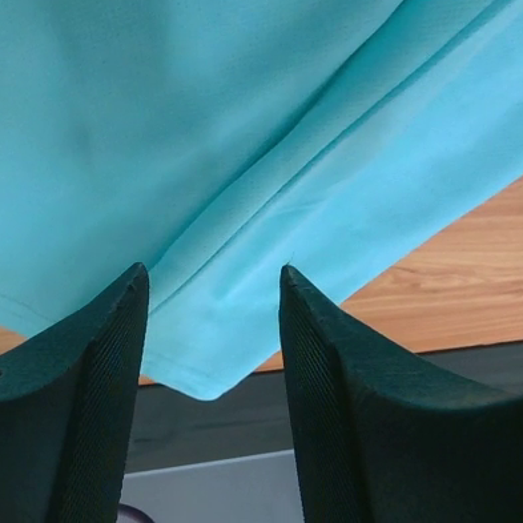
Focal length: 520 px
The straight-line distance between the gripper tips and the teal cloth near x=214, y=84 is 6.0 centimeters.
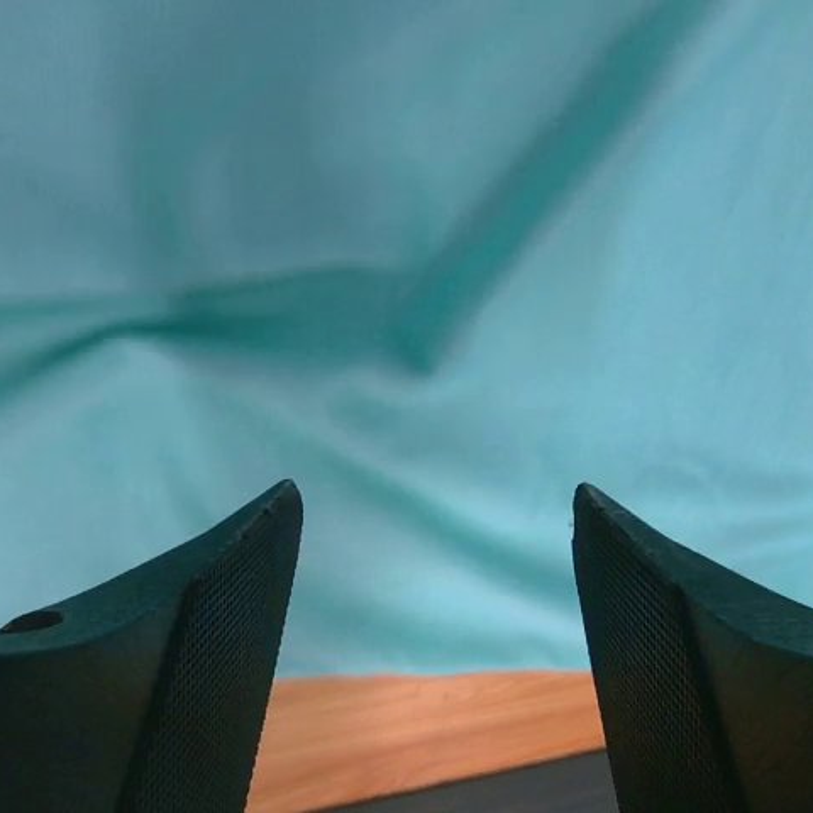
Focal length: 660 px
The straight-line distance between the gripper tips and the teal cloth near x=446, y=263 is 7.0 centimeters.
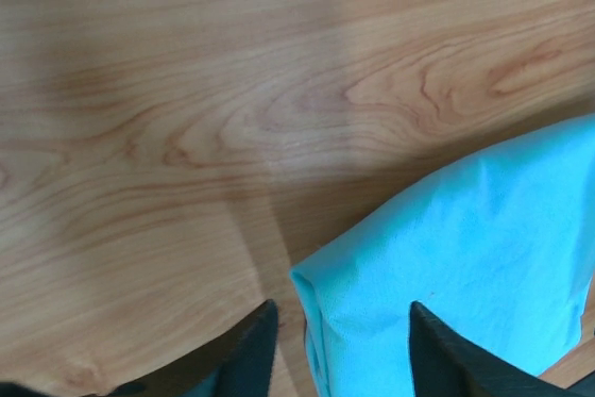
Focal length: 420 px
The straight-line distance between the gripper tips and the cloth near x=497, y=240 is 11.6 centimeters.
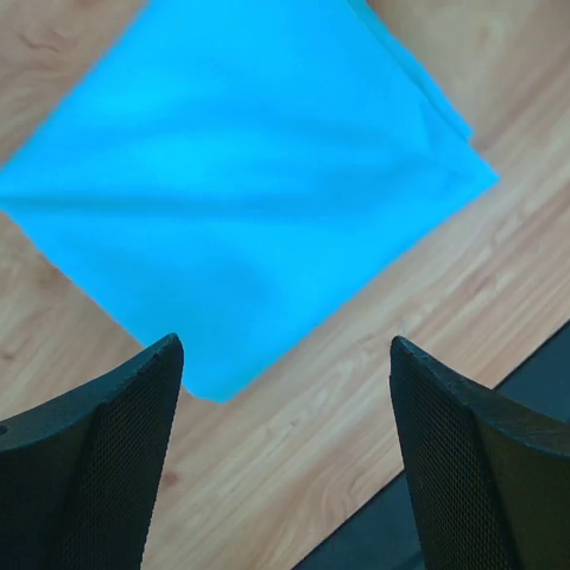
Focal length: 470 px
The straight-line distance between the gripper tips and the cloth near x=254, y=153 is 15.0 centimeters.
